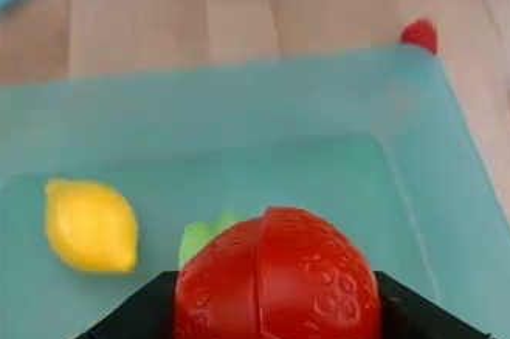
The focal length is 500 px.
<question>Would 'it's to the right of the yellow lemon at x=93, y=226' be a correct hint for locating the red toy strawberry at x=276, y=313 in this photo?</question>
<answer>yes</answer>
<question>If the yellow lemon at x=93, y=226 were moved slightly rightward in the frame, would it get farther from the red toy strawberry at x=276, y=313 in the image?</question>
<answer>no</answer>
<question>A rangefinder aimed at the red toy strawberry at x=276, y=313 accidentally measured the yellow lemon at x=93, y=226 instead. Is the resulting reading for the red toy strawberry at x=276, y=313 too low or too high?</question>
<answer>too high</answer>
